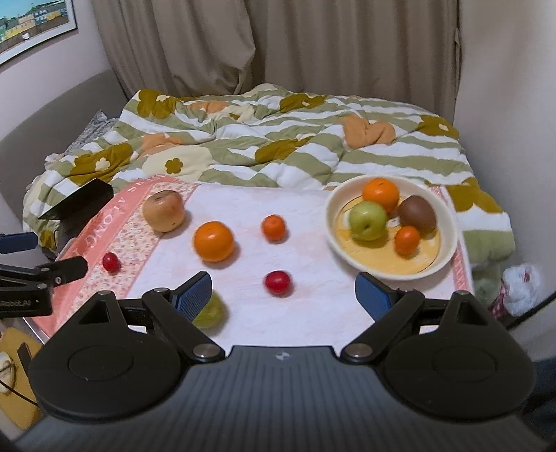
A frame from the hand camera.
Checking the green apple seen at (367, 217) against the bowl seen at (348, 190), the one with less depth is the green apple.
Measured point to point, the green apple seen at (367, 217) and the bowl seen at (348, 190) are 89 millimeters apart.
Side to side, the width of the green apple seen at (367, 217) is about 51 millimeters.
